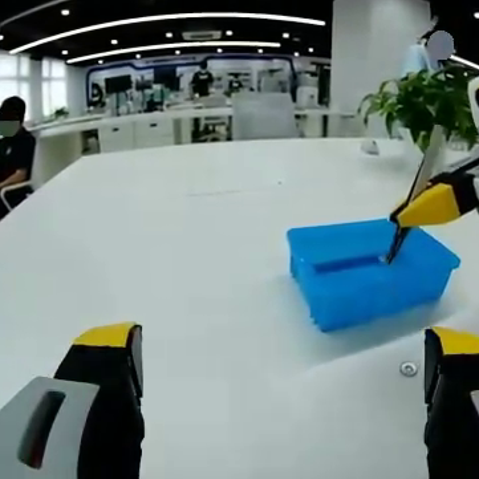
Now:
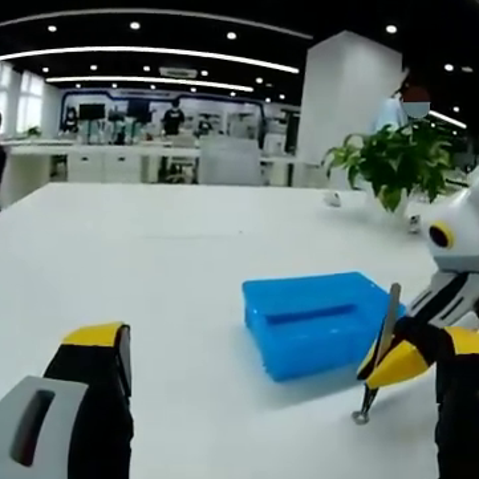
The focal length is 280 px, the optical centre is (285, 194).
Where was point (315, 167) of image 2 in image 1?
[350, 117]
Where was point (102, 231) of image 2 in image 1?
[139, 194]
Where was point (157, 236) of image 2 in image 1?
[195, 193]
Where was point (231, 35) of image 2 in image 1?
out of view
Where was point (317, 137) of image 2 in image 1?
[349, 88]
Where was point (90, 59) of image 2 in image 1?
[110, 34]
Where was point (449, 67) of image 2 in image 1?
[478, 14]
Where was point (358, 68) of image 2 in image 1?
[386, 17]
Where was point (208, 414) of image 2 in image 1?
[254, 370]
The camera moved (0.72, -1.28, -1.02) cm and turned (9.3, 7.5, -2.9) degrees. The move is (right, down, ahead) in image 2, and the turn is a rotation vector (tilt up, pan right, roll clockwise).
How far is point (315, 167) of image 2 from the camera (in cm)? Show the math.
Same point in image 1: (350, 117)
Lens distortion: small
With the camera's turn undone = (350, 117) rotated by (-9.3, -7.5, 2.9) degrees = (313, 168)
Disparity in x = 313 − 315 = -2 px, too small to triangulate
Depth ≈ 337.8 cm
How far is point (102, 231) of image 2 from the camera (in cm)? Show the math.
Same point in image 1: (139, 194)
Lens distortion: too large to triangulate
Depth ≈ 51.3 cm
